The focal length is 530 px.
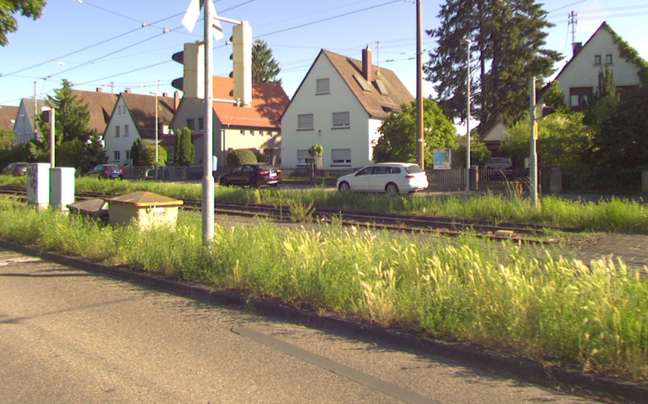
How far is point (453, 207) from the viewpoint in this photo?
14421mm

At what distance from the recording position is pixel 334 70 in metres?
39.6

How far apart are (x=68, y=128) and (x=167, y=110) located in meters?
11.1

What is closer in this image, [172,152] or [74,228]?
[74,228]

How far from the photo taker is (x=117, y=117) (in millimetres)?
61296

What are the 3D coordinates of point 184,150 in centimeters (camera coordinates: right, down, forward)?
(-1228, -446, 4679)

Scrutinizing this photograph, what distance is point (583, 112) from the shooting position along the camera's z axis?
32803mm

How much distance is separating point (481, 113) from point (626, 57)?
23.8m

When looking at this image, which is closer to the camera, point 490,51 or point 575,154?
point 575,154

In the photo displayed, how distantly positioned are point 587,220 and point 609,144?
37.7 feet

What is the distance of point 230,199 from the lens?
791 inches

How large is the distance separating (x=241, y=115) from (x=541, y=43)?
2956cm

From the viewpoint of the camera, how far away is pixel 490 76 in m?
51.5

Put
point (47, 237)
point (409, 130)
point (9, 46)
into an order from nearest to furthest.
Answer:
point (47, 237), point (9, 46), point (409, 130)

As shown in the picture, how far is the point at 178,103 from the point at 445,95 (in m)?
31.6

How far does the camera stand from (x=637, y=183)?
2194 centimetres

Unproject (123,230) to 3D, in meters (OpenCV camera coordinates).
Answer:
(-3.51, 0.48, 9.44)

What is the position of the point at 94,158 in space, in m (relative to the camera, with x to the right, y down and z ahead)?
(-24.60, -4.65, 56.99)

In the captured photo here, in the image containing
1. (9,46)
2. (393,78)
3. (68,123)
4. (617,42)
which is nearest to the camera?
(9,46)

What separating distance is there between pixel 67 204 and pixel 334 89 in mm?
29228

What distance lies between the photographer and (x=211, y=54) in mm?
6987

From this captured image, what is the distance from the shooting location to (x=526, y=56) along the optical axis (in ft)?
169

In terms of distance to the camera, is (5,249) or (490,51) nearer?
(5,249)
